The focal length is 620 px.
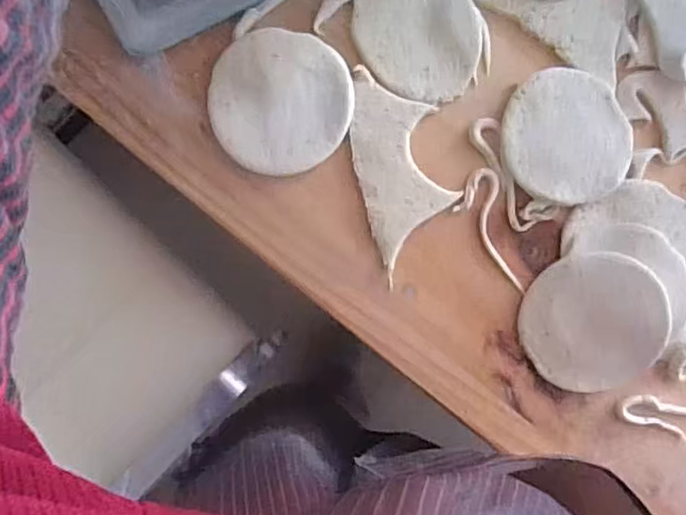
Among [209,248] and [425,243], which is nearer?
[425,243]

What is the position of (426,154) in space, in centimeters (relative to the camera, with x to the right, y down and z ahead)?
(6.7, -8.3, 48.8)

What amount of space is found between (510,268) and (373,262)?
0.110 meters

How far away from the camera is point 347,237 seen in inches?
19.40

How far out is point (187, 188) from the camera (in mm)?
488

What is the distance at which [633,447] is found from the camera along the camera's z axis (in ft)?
1.626

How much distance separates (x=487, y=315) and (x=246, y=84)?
0.861 ft

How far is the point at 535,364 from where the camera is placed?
489 mm

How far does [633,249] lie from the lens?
468mm

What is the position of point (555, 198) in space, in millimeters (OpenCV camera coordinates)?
(168, -47, 480)

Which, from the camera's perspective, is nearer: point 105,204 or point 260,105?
point 260,105

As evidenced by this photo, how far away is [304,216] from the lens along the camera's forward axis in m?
0.491

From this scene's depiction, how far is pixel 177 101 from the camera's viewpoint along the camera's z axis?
1.623 ft

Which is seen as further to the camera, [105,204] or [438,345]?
[105,204]

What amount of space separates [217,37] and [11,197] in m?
0.246

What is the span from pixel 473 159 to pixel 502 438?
0.725ft

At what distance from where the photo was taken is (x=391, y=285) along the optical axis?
49.3cm

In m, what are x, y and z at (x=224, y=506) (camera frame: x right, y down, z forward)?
(-0.088, 0.186, 0.487)

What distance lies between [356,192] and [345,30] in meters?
0.131

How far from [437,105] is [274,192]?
0.148m

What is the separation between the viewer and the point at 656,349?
18.57 inches
